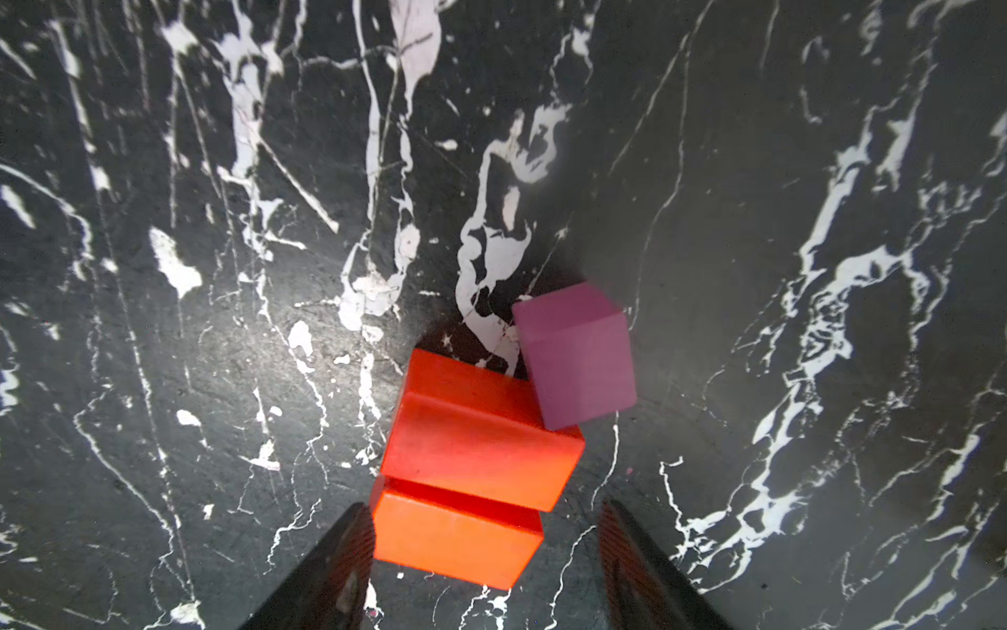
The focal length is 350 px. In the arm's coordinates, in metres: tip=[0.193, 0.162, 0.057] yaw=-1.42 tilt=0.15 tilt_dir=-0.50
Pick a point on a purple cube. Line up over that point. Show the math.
Purple cube: pixel (575, 354)
Spot straight below the gripper: (502, 472)
Gap right in the image ≈ 0.021 m
Gap up in the image ≈ 0.038 m
Image right, in the arm's axes = (cos(yaw), sin(yaw)) = (cos(-1.42), sin(-1.42)) = (0.150, -0.989)
Image up, in the arm's axes = (-sin(yaw), cos(yaw)) = (0.989, 0.150)
Move = gap right × image right + gap up × image up = 0.021 × (0.150, -0.989) + 0.038 × (0.989, 0.150) = (0.041, -0.015) m
Goal = tip + move = (0.193, 0.162) + (0.041, -0.015) = (0.234, 0.147) m
Length of the move = √(0.041² + (-0.015)²) = 0.044 m
Lined up before moving (within 0.02 m)? 0.044 ≥ 0.02, so no
